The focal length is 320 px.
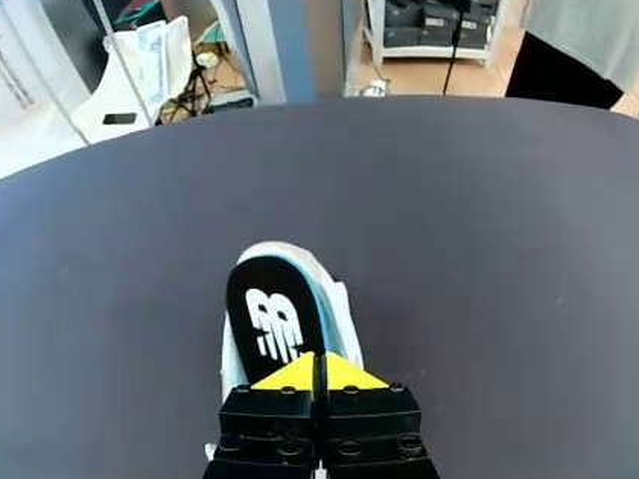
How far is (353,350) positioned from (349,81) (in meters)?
0.78

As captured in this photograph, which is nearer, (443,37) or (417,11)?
(417,11)

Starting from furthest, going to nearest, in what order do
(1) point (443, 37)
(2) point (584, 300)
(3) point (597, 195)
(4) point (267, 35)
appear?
(1) point (443, 37) → (4) point (267, 35) → (3) point (597, 195) → (2) point (584, 300)

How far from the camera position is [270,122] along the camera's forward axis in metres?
0.42

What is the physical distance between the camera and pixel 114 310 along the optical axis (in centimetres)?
30.5

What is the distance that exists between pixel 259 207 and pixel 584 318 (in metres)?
0.39

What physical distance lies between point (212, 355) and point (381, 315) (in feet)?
0.53

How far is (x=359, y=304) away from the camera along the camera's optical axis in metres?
0.29

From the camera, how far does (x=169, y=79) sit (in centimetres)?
112.6

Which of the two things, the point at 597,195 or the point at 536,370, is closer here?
the point at 536,370

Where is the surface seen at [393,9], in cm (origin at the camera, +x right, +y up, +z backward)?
(40.1, 124.7, -139.3)

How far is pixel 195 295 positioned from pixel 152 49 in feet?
4.32

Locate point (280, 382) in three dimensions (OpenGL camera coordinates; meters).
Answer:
(-0.012, -0.043, -0.089)

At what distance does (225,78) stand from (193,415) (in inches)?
75.66

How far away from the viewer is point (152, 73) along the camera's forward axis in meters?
1.13

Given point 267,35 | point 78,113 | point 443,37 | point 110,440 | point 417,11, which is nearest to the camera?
point 110,440

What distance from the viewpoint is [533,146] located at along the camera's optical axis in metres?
0.37

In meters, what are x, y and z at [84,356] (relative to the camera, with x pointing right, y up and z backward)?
(-0.270, -0.137, -0.280)

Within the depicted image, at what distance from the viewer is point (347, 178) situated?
363 mm

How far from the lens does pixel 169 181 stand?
15.19 inches

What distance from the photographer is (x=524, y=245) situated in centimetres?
30.4

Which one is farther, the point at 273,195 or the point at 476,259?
the point at 273,195

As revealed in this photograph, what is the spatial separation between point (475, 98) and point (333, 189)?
28.5cm
